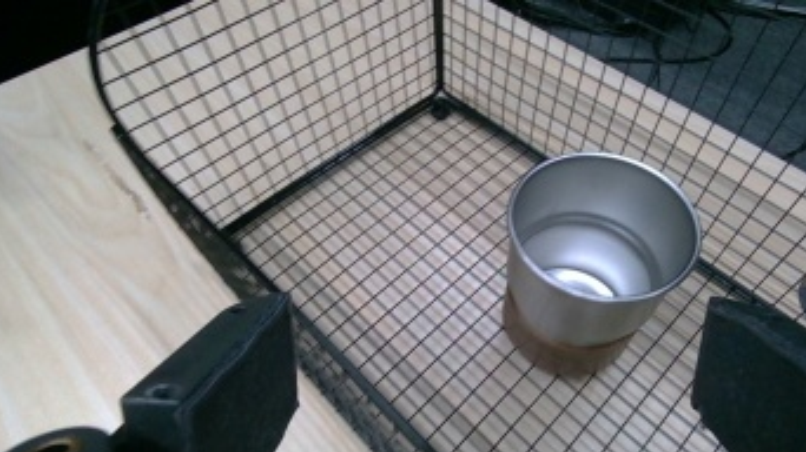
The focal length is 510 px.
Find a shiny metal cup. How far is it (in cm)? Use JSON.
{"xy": [602, 220], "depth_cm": 25.7}
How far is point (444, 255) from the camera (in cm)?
31.1
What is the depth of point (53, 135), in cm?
37.3
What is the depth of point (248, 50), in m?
0.427
